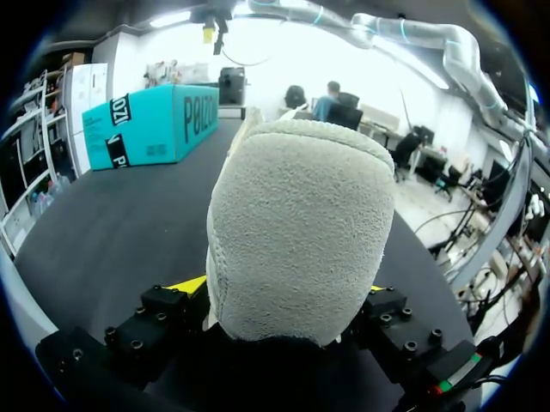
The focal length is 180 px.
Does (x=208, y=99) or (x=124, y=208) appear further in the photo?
(x=208, y=99)

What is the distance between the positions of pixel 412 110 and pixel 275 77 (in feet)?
9.910

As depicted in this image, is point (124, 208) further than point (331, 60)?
No

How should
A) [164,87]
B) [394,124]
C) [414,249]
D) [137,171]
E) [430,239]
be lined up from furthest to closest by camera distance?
1. [394,124]
2. [430,239]
3. [137,171]
4. [164,87]
5. [414,249]

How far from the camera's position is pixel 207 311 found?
0.090 meters

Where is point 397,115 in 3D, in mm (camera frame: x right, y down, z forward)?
(2603, -2064, 2850)

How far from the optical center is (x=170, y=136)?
10.77 inches

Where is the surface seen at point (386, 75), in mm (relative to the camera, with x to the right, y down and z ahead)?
(2180, -2706, 2320)

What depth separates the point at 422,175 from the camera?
123.93 inches

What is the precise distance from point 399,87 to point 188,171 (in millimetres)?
4237

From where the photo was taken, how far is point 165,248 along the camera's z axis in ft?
0.484

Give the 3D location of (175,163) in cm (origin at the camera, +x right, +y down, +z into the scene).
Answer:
(-19.8, -9.4, 31.0)

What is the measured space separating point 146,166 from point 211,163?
144 millimetres

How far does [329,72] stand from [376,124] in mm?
1325

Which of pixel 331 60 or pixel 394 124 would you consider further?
pixel 394 124

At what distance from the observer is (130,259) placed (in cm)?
12.7

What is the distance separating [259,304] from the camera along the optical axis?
0.188 ft

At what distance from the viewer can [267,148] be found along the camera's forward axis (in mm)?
53

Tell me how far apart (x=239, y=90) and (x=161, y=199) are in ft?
8.606

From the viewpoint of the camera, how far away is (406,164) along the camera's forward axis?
255.0 centimetres

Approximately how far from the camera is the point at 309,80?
244.6cm

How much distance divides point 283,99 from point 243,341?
3.217 meters

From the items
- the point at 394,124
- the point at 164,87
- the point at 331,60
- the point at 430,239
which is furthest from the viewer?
the point at 394,124
